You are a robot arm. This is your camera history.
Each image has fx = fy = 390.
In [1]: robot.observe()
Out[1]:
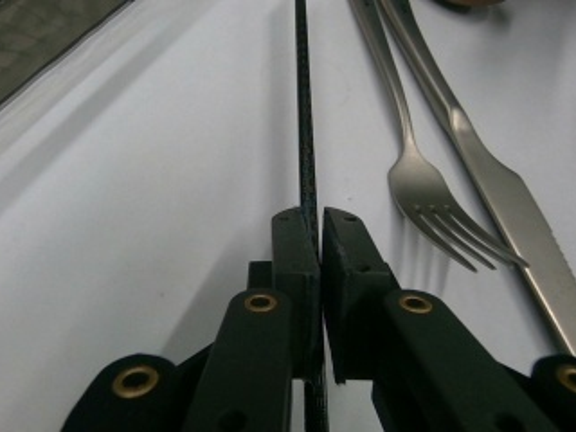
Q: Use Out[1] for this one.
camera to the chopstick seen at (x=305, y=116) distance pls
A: 13.2 centimeters
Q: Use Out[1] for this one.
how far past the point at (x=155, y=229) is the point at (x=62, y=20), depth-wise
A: 2.2 centimeters
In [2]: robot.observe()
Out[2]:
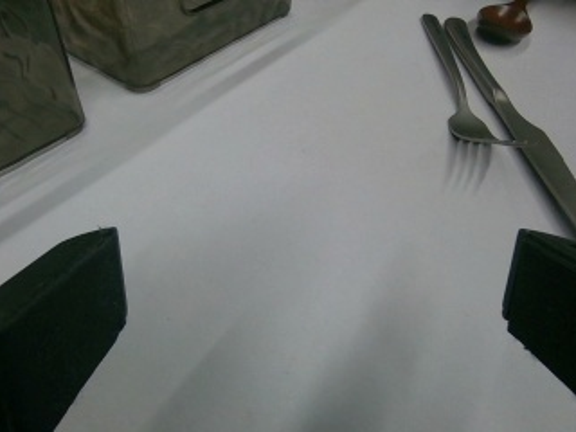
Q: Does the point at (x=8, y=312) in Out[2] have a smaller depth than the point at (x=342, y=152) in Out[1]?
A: yes
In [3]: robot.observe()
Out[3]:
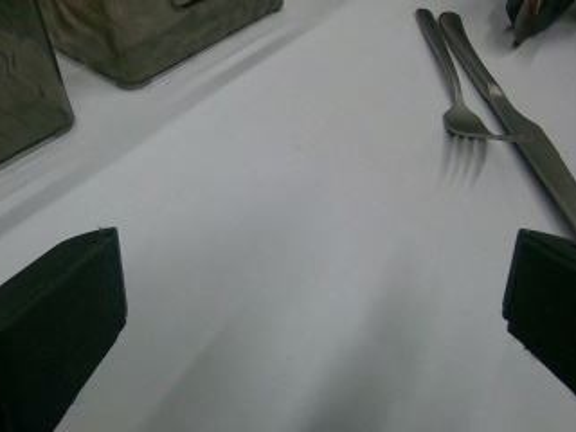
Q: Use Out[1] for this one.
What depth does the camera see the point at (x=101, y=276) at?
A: 11.6 centimeters
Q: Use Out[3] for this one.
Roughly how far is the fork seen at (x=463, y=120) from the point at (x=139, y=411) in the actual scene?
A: 20.6 centimeters
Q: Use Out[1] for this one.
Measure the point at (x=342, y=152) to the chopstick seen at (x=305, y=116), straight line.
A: 2.7 centimeters
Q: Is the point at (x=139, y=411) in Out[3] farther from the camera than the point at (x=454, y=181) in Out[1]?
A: no
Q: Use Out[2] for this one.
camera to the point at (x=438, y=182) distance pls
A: 18.8 centimeters
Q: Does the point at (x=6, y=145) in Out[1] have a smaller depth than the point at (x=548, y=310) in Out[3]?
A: no
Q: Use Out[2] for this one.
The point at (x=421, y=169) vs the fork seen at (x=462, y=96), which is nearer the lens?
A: the point at (x=421, y=169)
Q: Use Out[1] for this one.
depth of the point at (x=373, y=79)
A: 17.5 centimeters
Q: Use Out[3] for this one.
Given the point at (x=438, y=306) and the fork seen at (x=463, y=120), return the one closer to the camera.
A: the point at (x=438, y=306)
